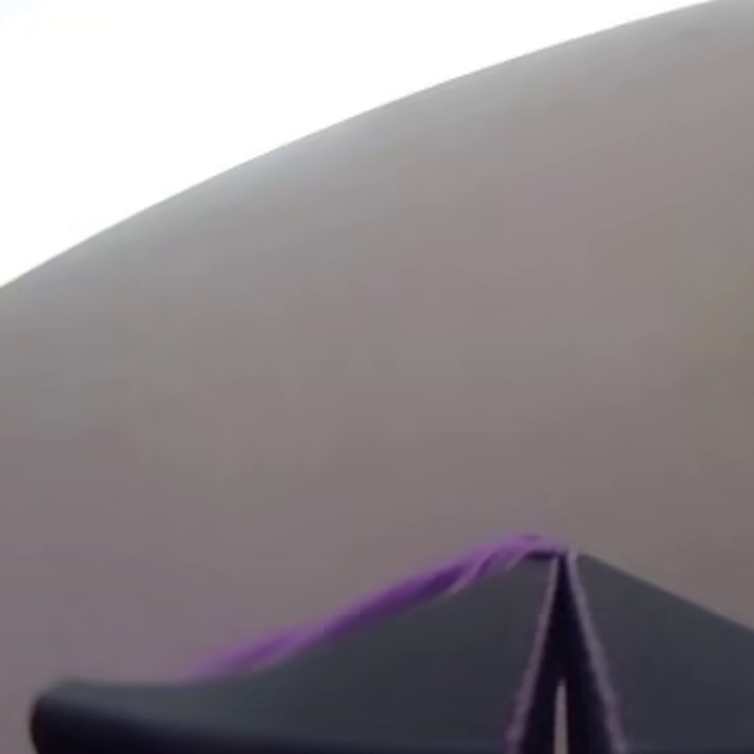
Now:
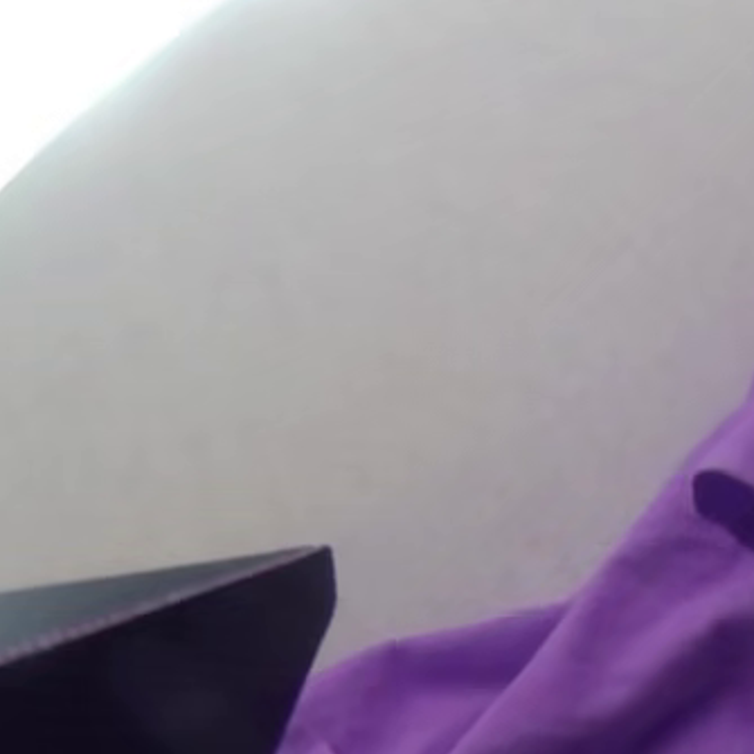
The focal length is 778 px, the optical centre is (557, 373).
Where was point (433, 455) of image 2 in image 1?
[368, 525]
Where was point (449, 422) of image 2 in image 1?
[380, 506]
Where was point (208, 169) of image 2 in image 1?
[225, 302]
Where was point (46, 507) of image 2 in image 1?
[73, 516]
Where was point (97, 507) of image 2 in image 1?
[119, 523]
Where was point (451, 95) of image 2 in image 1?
[403, 291]
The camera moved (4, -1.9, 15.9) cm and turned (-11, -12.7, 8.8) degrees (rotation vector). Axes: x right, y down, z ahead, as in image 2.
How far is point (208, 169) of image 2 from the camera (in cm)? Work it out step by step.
Same point in image 1: (225, 302)
Lens distortion: too large to triangulate
Estimated depth ≈ 31.1 cm
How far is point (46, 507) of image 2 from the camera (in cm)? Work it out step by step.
Same point in image 1: (73, 516)
Lens distortion: too large to triangulate
Estimated depth ≈ 26.6 cm
